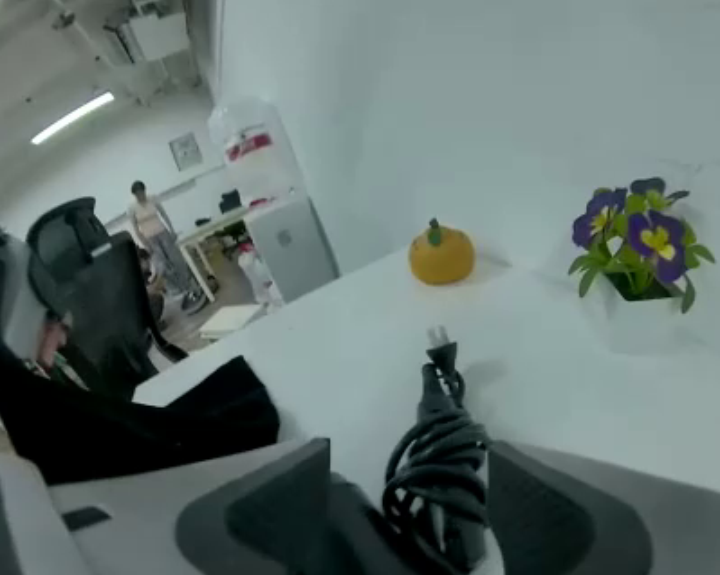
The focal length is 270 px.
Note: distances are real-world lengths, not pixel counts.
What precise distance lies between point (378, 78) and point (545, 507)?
610mm

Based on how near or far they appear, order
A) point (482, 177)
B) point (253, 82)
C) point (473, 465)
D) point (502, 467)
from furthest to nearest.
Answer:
point (253, 82), point (482, 177), point (473, 465), point (502, 467)

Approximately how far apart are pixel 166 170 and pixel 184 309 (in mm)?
2856

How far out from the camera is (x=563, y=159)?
233 millimetres

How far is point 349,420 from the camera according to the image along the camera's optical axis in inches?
9.28

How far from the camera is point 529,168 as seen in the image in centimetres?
27.7

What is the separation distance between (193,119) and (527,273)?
5.869 metres

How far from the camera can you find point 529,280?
1.077 feet

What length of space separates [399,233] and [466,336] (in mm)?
405

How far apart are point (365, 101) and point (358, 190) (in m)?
0.253

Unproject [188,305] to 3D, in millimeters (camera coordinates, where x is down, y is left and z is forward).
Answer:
(199, 2146, 3171)

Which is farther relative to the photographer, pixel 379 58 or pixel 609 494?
pixel 379 58

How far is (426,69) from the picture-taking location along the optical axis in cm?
34.4

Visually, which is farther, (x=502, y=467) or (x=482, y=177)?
(x=482, y=177)

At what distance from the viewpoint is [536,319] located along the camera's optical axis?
0.868 feet

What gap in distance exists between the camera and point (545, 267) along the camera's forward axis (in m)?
0.313

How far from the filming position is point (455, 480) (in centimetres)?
12.0

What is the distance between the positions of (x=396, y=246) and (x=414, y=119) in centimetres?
32.0

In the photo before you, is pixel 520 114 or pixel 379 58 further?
pixel 379 58

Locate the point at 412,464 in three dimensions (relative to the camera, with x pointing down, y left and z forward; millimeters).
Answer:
(99, -27, 132)

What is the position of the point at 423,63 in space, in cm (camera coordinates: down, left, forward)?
(-34.4, -8.5, 34.5)

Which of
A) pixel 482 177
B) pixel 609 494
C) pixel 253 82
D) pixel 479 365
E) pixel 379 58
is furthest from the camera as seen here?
pixel 253 82

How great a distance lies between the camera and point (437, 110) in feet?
1.206
